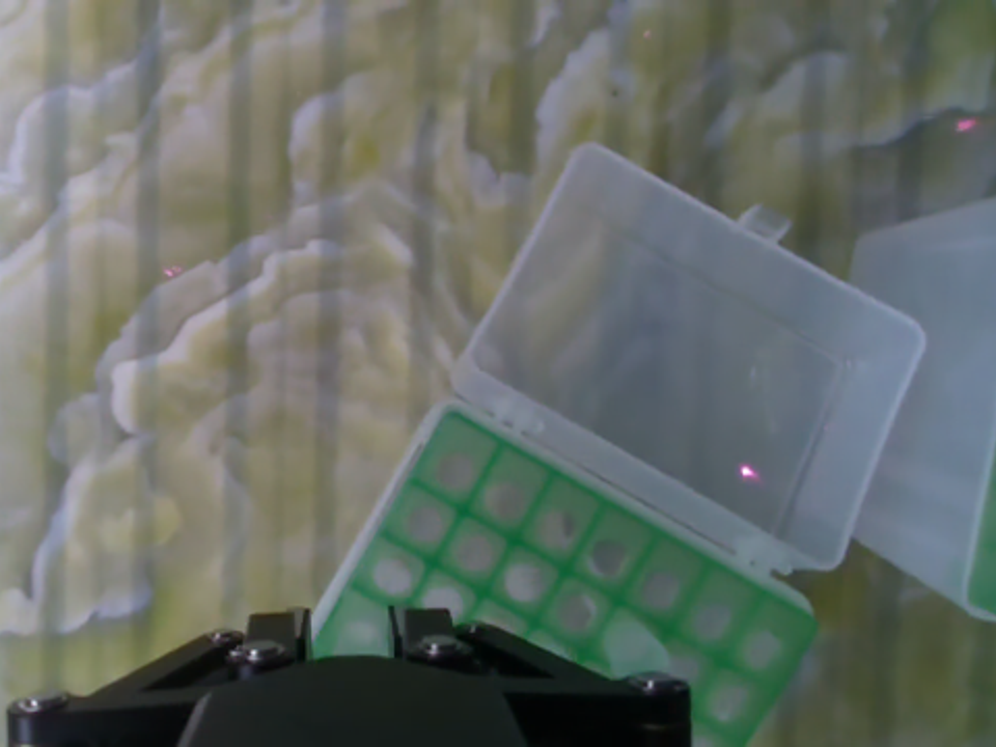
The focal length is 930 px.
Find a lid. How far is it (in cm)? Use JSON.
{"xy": [677, 353], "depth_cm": 38.9}
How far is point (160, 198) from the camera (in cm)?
40.1
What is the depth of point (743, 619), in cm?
26.6
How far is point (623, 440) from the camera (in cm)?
39.2
